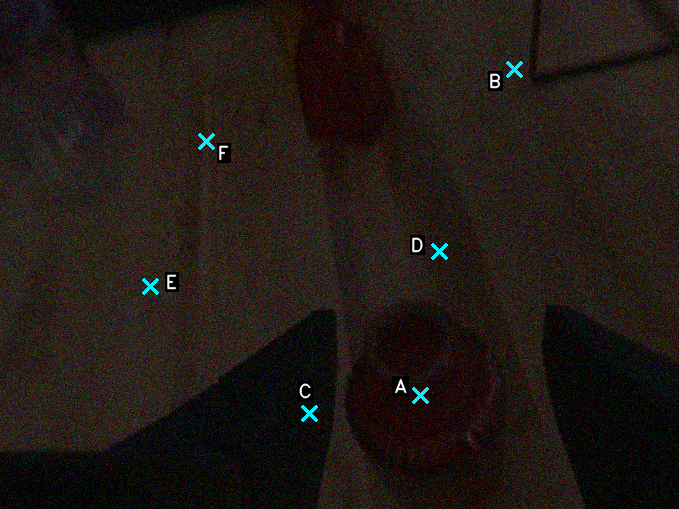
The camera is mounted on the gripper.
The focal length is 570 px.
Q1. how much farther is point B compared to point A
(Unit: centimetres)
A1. 24.5 centimetres

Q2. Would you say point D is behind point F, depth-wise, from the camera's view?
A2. no

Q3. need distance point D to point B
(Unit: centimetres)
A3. 17.8 centimetres

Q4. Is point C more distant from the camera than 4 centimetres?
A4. yes

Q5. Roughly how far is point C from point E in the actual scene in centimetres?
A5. 31.5 centimetres

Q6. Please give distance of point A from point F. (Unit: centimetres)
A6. 32.6 centimetres

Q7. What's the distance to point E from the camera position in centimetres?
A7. 37.5 centimetres

